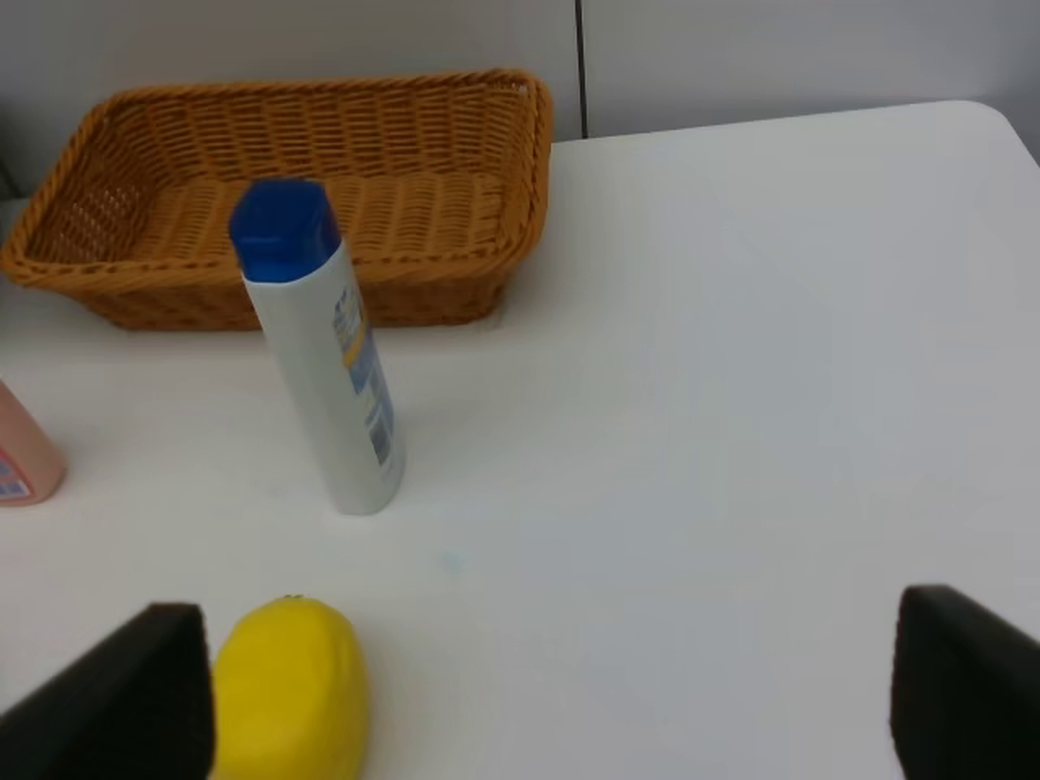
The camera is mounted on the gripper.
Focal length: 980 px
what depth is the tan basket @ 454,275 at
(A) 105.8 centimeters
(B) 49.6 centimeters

(B) 49.6 centimeters

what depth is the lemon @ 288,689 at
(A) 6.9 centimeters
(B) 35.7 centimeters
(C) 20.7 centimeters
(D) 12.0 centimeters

(B) 35.7 centimeters

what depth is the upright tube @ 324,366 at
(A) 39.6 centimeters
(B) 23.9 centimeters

(A) 39.6 centimeters

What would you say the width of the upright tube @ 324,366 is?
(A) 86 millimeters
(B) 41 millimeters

(B) 41 millimeters

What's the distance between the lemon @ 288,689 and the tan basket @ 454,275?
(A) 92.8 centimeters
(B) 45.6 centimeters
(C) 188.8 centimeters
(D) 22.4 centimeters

(D) 22.4 centimeters

